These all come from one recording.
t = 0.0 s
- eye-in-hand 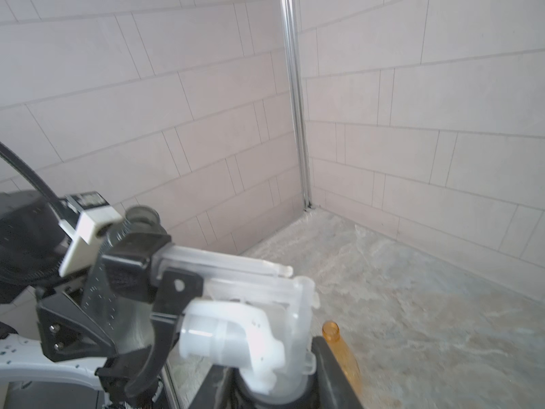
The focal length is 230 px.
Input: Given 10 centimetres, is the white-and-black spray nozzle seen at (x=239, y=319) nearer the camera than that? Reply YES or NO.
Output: YES
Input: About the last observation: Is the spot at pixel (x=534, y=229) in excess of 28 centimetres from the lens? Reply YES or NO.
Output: YES
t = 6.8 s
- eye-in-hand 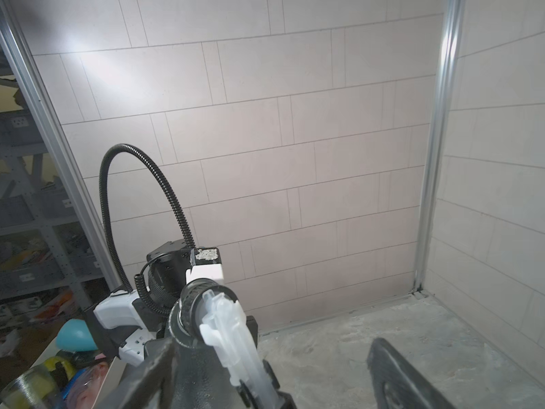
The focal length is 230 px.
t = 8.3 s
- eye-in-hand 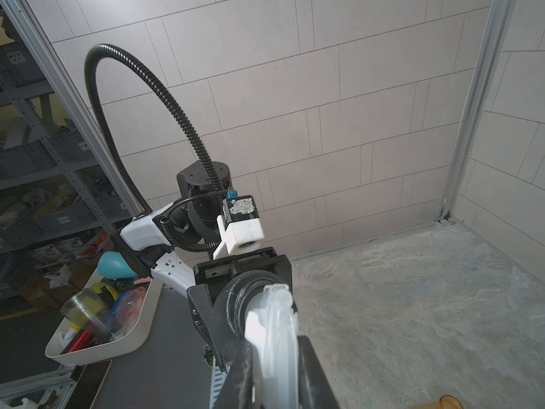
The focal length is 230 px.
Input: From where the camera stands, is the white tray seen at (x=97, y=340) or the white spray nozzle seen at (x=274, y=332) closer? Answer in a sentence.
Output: The white spray nozzle is nearer the lens.
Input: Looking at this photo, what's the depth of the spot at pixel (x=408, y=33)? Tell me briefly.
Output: Maybe 58.1 centimetres.
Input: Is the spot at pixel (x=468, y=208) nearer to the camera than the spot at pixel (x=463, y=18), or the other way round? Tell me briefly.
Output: the spot at pixel (x=463, y=18)
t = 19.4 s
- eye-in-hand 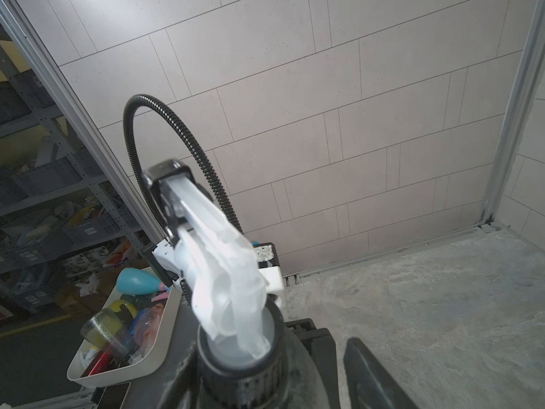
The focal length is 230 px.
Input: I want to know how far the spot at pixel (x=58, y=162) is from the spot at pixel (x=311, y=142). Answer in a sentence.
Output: That's roughly 194.5 centimetres.
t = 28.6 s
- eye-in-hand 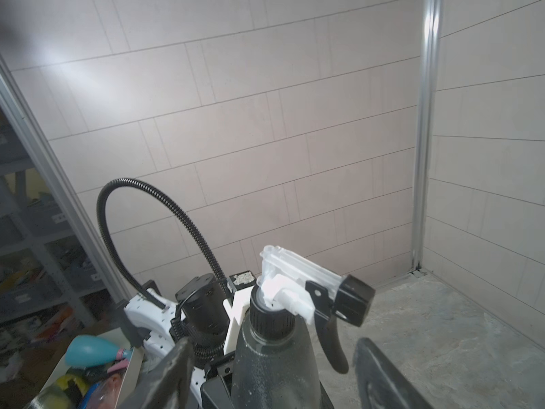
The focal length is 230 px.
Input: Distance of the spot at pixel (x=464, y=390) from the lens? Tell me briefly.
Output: Approximately 49.7 centimetres.
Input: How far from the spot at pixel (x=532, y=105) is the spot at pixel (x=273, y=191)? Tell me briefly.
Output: Looks like 60.1 centimetres.
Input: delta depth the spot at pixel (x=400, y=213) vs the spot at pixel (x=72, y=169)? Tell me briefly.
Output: About 25.9 centimetres.
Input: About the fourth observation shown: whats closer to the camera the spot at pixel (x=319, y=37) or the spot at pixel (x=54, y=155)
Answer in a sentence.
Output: The spot at pixel (x=319, y=37) sits closer.
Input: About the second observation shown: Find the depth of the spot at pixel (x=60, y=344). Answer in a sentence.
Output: Its depth is about 67.6 centimetres.
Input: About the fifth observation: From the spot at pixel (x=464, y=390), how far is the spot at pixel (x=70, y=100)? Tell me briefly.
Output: Roughly 109.1 centimetres in a straight line.
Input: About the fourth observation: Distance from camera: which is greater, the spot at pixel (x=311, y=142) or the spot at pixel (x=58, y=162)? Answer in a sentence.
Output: It's the spot at pixel (x=58, y=162).
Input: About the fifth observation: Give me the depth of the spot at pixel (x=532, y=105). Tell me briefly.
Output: Close to 48.4 centimetres.
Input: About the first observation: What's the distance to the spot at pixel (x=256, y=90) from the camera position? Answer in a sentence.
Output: It's about 76.8 centimetres away.
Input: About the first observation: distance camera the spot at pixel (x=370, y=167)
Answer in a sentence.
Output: It's 72.6 centimetres away.
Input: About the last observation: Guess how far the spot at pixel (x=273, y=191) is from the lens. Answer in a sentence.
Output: The depth is 70.6 centimetres.
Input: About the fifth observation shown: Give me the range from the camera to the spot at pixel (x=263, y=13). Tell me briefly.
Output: Maybe 57.7 centimetres.
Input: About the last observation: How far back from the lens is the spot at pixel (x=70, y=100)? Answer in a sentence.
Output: The spot at pixel (x=70, y=100) sits about 53.8 centimetres away.
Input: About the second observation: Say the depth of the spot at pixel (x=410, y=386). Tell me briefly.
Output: 6.5 centimetres.
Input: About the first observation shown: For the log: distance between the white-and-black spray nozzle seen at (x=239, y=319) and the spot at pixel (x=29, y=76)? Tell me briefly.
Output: Around 69.0 centimetres.
